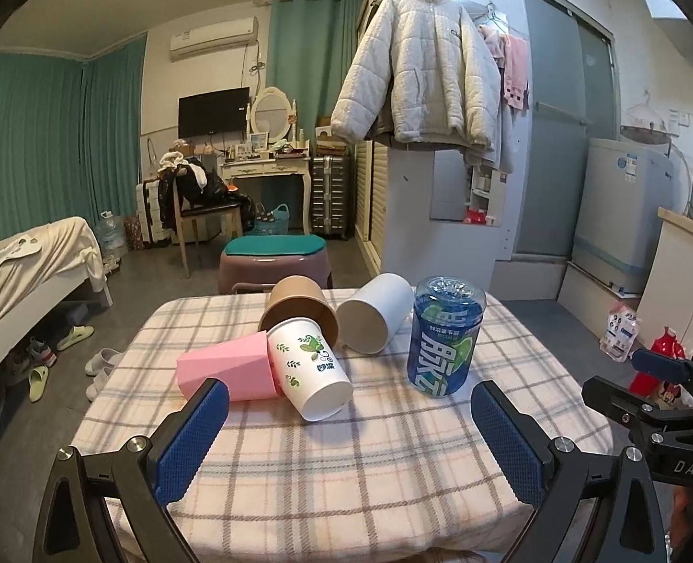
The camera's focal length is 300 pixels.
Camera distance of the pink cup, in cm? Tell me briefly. Roughly 24.3cm from the viewpoint.
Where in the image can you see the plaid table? 360,454
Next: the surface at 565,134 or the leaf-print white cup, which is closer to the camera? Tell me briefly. The leaf-print white cup.
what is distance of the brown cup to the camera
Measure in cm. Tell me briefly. Around 30.2cm.
